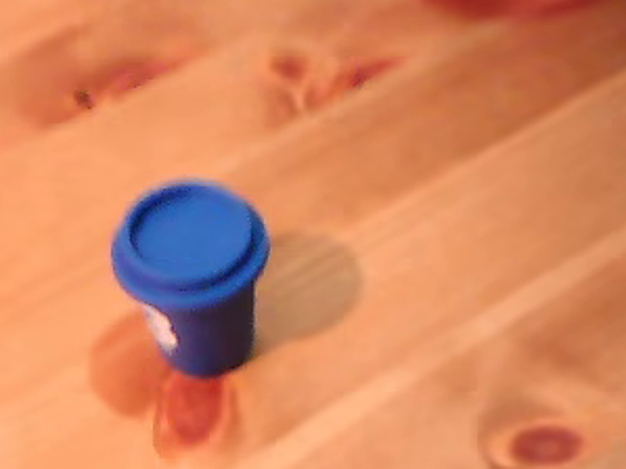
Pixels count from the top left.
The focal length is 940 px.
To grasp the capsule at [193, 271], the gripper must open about 3.4 cm.
